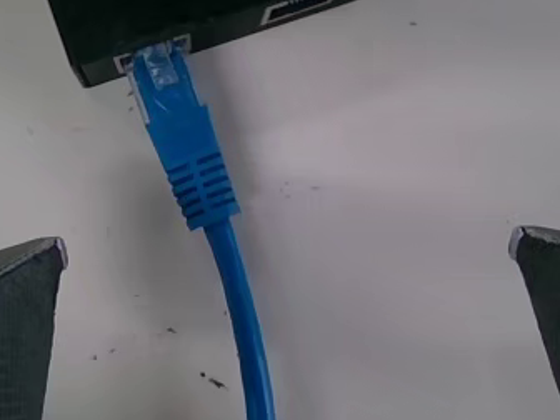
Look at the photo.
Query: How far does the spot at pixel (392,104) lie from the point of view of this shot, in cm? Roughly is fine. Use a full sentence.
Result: Along the camera's viewing axis, the spot at pixel (392,104) is 13 centimetres out.
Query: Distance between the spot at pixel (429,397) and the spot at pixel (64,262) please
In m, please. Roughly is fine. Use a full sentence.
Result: The actual distance between the spot at pixel (429,397) and the spot at pixel (64,262) is close to 0.07 metres.
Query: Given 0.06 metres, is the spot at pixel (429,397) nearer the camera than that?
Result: Nope.
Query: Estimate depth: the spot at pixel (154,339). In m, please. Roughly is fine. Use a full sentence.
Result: The spot at pixel (154,339) lies at roughly 0.12 metres from the camera.
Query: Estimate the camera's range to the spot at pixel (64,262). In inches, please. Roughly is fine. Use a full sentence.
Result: Measured from the camera, the spot at pixel (64,262) is 4 inches away.
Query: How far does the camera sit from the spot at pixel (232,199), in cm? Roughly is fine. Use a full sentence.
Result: From the viewpoint of this photo, the spot at pixel (232,199) is 12 centimetres away.
